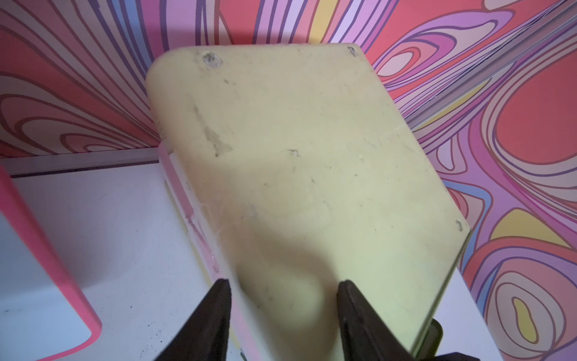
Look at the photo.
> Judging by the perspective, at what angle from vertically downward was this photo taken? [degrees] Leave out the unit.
34
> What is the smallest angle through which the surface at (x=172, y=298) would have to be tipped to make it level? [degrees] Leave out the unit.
0
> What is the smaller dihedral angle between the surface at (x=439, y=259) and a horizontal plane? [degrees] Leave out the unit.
2
